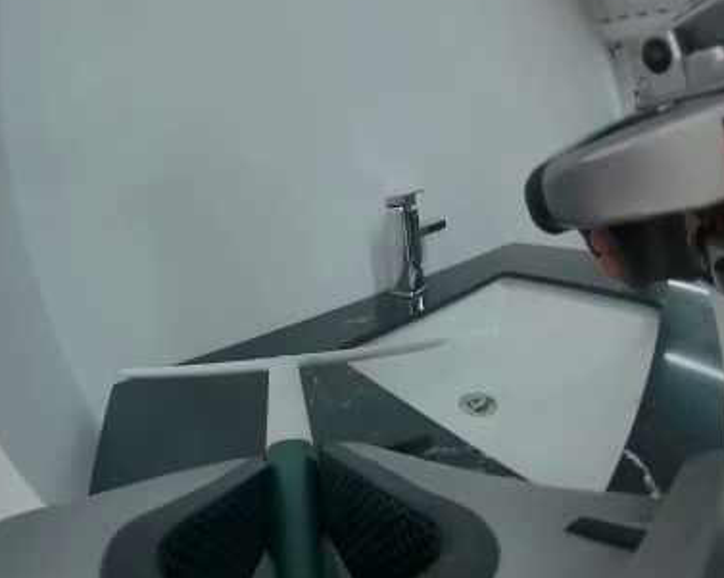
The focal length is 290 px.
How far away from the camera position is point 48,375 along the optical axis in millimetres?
184

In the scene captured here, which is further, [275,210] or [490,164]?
[490,164]

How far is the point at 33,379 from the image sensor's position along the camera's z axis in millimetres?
155

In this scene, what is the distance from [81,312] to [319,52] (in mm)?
508

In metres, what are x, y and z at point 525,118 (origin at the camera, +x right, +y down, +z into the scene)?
(0.485, -0.484, 0.763)

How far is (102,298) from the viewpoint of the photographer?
0.859ft

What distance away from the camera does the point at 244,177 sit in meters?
0.358

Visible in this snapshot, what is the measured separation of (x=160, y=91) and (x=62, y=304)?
0.296 meters

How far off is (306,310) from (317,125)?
285 millimetres

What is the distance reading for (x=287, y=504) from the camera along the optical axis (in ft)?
0.291

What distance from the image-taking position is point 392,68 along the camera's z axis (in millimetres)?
474

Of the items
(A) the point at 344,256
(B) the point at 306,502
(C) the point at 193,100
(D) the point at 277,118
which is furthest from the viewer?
(A) the point at 344,256

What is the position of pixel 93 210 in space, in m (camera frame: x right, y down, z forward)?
(-0.306, -0.102, 0.242)

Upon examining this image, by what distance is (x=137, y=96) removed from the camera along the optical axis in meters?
0.252

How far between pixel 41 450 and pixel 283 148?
1.509 ft

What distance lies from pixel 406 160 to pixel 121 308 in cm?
51.7

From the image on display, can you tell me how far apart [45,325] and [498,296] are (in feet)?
2.391

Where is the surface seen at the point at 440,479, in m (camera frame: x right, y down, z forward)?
(0.025, 0.054, 0.076)

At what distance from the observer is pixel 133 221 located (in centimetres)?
27.6

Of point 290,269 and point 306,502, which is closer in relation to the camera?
point 306,502

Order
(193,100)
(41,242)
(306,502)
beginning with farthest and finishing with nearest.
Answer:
(193,100) → (41,242) → (306,502)

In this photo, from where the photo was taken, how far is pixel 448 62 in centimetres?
55.5
